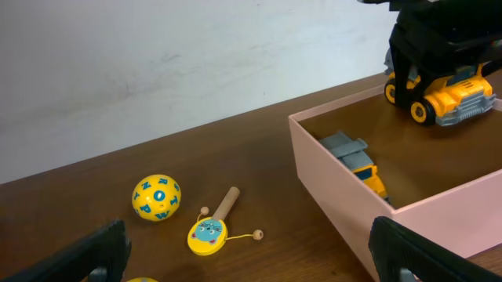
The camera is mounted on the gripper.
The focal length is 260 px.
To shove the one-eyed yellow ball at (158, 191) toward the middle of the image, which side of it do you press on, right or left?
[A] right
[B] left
B
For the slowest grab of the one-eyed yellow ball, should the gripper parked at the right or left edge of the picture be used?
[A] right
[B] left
A
